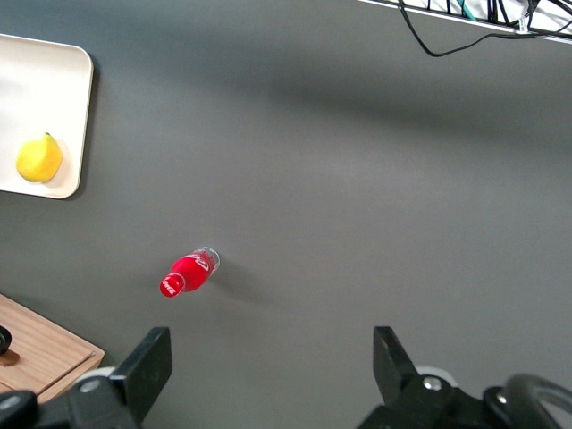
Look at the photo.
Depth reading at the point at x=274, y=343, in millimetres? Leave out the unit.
671

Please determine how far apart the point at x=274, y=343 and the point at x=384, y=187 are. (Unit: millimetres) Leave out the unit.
357

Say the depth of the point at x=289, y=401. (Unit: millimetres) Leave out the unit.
690

